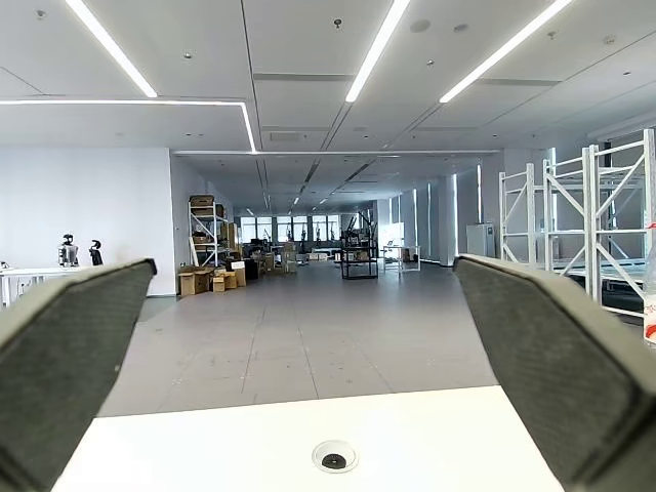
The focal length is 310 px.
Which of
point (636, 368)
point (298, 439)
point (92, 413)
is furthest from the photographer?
point (298, 439)

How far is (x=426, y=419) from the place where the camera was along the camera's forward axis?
0.469m

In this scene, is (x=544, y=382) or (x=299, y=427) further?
(x=299, y=427)

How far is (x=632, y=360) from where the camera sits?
0.150 feet

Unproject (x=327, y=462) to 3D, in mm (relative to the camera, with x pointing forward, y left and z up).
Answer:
(390, -1, -254)

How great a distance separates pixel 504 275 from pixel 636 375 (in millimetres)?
29

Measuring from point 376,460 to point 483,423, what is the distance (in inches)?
7.15

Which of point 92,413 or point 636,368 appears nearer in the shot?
point 636,368

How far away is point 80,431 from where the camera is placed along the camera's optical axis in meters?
0.062

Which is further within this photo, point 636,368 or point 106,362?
point 106,362

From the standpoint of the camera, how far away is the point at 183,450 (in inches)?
16.38

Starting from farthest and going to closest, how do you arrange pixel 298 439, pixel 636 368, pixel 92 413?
pixel 298 439, pixel 92 413, pixel 636 368

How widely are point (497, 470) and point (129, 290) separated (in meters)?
0.458

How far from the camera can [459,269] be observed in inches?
3.45

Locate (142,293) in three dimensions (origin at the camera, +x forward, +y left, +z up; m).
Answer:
(0.085, 0.050, -0.009)

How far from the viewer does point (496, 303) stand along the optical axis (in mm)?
72

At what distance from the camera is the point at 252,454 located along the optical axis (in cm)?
40.7

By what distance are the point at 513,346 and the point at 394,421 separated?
46.2 cm

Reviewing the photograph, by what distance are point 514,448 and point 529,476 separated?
46 mm

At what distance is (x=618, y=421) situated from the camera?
46 millimetres

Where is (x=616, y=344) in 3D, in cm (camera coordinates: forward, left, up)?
(4.8, -4.5, -1.3)

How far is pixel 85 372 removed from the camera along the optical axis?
63mm

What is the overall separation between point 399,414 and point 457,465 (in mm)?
113
